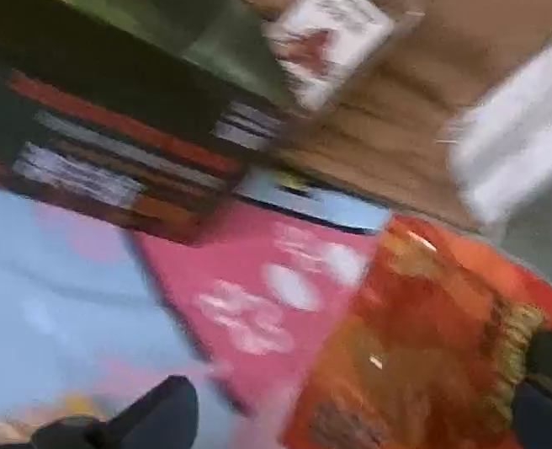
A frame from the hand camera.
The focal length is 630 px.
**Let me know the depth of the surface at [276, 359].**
It's roughly 27.7 cm from the lens.

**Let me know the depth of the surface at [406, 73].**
It's roughly 57.5 cm from the lens.

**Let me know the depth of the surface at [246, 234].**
It's roughly 32.8 cm from the lens.

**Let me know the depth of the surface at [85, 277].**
It's roughly 23.3 cm from the lens.

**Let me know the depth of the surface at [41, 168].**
It's roughly 23.0 cm from the lens.

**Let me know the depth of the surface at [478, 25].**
It's roughly 55.0 cm from the lens.

